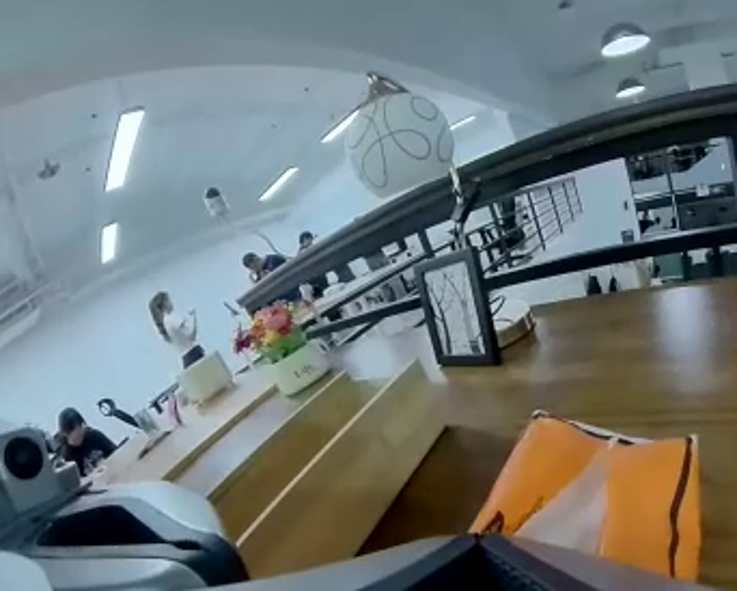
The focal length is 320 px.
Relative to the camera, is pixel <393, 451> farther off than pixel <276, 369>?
Nope

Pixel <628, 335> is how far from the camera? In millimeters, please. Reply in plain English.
Along the camera's viewing axis, pixel <628, 335> is 290 mm out.

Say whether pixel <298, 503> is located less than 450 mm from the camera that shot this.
Yep

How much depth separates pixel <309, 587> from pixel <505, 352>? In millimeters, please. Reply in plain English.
Relative to pixel <309, 587>, pixel <505, 352> is further back by 339 mm.

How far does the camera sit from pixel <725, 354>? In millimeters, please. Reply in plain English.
Pixel <725, 354> lies at roughly 176 mm from the camera.

